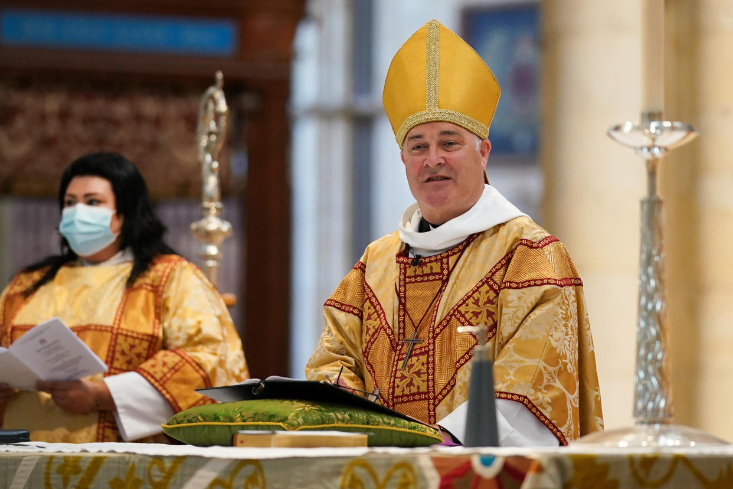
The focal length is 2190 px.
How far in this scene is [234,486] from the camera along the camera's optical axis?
3994 millimetres

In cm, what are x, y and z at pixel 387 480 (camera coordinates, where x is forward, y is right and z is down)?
(389, 4, 42)

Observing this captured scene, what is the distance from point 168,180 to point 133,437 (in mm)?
10757

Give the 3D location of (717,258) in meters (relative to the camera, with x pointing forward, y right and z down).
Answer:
(8.58, 1.37, 0.06)

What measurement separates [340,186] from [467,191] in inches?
675

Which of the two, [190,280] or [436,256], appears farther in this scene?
[190,280]

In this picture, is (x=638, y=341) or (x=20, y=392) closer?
(x=638, y=341)

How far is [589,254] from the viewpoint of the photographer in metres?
9.59

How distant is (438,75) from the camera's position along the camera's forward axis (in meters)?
6.84

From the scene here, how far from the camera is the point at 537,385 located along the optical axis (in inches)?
226

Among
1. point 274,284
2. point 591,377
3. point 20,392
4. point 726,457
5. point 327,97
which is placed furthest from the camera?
point 327,97

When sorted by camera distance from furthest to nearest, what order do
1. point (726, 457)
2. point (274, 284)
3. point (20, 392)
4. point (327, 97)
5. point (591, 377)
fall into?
1. point (327, 97)
2. point (274, 284)
3. point (20, 392)
4. point (591, 377)
5. point (726, 457)

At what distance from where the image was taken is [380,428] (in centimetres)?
460

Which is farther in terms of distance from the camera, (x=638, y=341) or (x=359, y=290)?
(x=359, y=290)

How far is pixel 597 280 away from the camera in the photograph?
9531 mm

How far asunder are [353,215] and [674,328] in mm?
14922

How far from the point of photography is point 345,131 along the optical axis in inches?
934

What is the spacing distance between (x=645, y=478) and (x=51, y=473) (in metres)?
1.20

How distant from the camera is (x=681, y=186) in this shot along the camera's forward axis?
8812 mm

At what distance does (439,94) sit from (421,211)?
0.36m

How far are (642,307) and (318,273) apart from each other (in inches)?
745

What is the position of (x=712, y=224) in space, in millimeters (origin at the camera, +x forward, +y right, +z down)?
(8641, 1365, -78)

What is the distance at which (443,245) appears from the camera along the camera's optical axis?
671 centimetres
